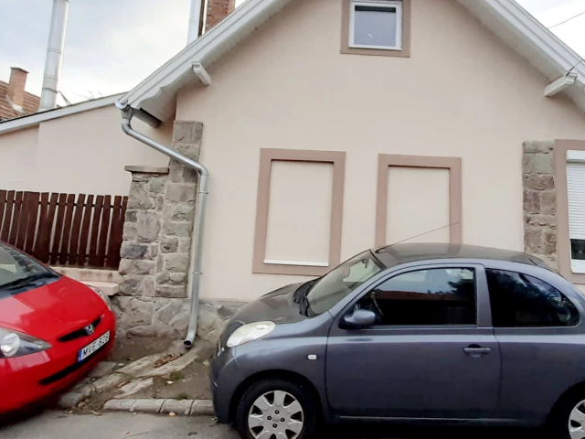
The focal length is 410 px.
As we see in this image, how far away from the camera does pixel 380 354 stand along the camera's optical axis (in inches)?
133

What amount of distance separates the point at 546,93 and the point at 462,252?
374 centimetres

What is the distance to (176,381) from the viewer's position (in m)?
4.80

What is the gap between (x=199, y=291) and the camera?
6.13 m

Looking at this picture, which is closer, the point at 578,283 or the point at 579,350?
the point at 579,350

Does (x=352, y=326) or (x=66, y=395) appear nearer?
(x=352, y=326)

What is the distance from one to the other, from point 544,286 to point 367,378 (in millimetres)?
1700

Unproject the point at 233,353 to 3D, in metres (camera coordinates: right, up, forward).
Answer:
(-0.48, -1.09, 3.52)

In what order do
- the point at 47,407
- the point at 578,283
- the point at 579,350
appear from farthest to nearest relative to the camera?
the point at 578,283 > the point at 47,407 > the point at 579,350

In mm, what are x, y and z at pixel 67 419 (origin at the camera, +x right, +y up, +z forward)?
(-2102, -1857, 4163)

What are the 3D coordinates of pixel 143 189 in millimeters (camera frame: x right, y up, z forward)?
(-2240, 465, 6323)

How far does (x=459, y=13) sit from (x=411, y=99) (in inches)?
62.9

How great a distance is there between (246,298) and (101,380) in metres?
2.01

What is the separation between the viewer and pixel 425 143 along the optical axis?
19.7 ft

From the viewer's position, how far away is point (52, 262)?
21.7 ft

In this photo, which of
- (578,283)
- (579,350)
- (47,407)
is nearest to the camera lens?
(579,350)

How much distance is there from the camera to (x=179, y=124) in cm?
620

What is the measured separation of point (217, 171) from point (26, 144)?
478 centimetres

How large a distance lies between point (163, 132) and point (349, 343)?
547 centimetres

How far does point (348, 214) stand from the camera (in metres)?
6.05

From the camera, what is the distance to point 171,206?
20.4 feet

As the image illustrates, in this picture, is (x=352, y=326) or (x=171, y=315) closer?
(x=352, y=326)

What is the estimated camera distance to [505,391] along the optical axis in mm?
3377
